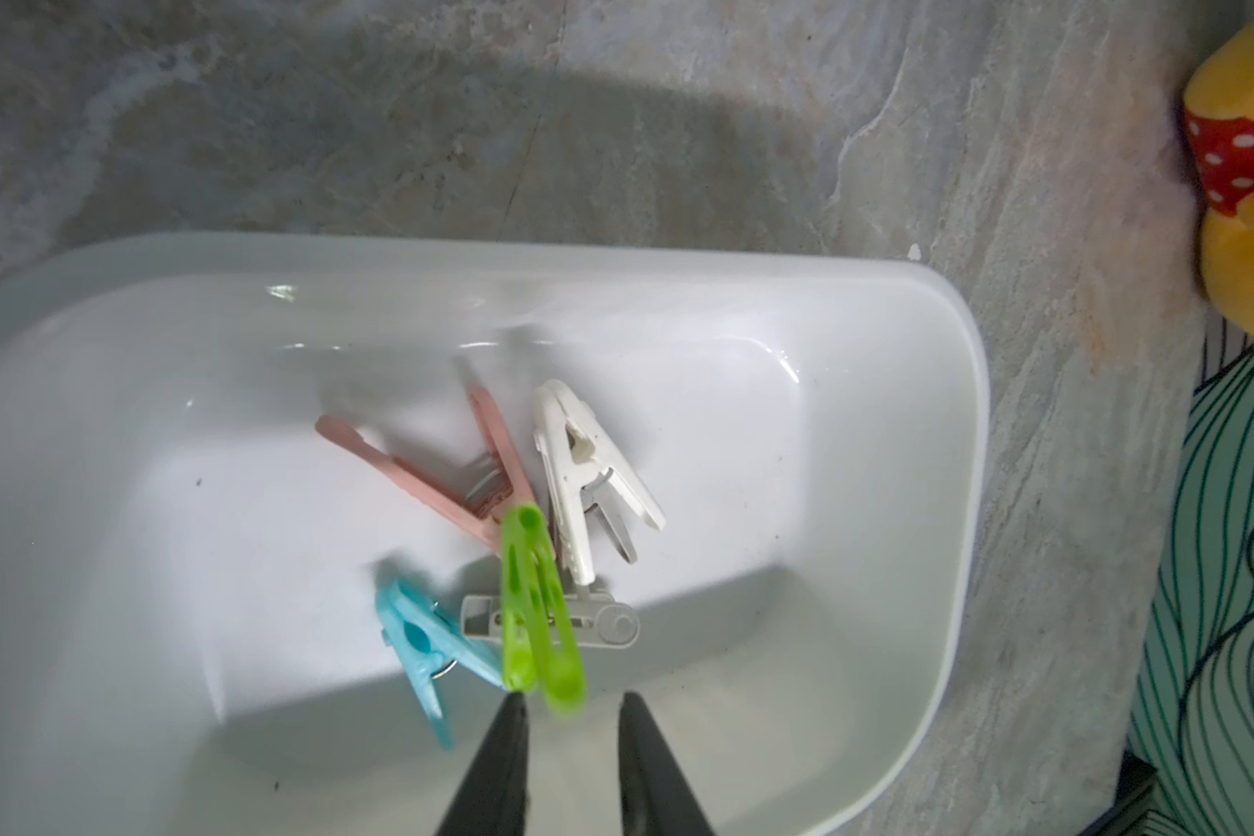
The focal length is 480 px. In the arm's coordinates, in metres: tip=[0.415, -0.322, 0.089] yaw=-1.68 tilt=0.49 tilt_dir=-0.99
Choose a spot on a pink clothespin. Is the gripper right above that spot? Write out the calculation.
Pink clothespin: pixel (476, 519)
Where the gripper would land: (490, 560)
Offset right in the picture ≈ -0.006 m
Offset up in the picture ≈ 0.018 m
Picture right, in the arm's axes = (cos(yaw), sin(yaw)) = (cos(-1.68), sin(-1.68)) = (-0.109, -0.994)
Picture up, in the arm's axes = (-sin(yaw), cos(yaw)) = (0.994, -0.109)
Move = offset right × picture right + offset up × picture up = -0.006 × (-0.109, -0.994) + 0.018 × (0.994, -0.109) = (0.019, 0.004) m
New position = tip + move = (0.415, -0.322) + (0.019, 0.004) = (0.434, -0.318) m
Length of the move = √(0.019² + 0.004²) = 0.019 m
Lined up (within 0.02 m)? 0.019 < 0.02, so yes
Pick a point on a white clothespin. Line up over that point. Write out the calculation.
White clothespin: pixel (586, 466)
Where the gripper would land: (490, 560)
Offset right in the picture ≈ 0.027 m
Offset up in the picture ≈ 0.033 m
Picture right, in the arm's axes = (cos(yaw), sin(yaw)) = (cos(-1.68), sin(-1.68)) = (-0.109, -0.994)
Picture up, in the arm's axes = (-sin(yaw), cos(yaw)) = (0.994, -0.109)
Move = offset right × picture right + offset up × picture up = 0.027 × (-0.109, -0.994) + 0.033 × (0.994, -0.109) = (0.030, -0.030) m
New position = tip + move = (0.415, -0.322) + (0.030, -0.030) = (0.445, -0.352) m
Length of the move = √(0.030² + (-0.030)²) = 0.042 m
Lined up before the move (within 0.02 m)? 0.042 ≥ 0.02, so no
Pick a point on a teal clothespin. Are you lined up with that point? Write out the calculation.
Teal clothespin: pixel (429, 644)
Where the gripper would land: (490, 560)
Offset right in the picture ≈ -0.022 m
Offset up in the picture ≈ -0.021 m
Picture right, in the arm's axes = (cos(yaw), sin(yaw)) = (cos(-1.68), sin(-1.68)) = (-0.109, -0.994)
Picture up, in the arm's axes = (-sin(yaw), cos(yaw)) = (0.994, -0.109)
Move = offset right × picture right + offset up × picture up = -0.022 × (-0.109, -0.994) + (-0.021) × (0.994, -0.109) = (-0.018, 0.024) m
New position = tip + move = (0.415, -0.322) + (-0.018, 0.024) = (0.397, -0.298) m
Length of the move = √((-0.018)² + 0.024²) = 0.030 m
Lined up (within 0.02 m)? 0.030 ≥ 0.02, so no
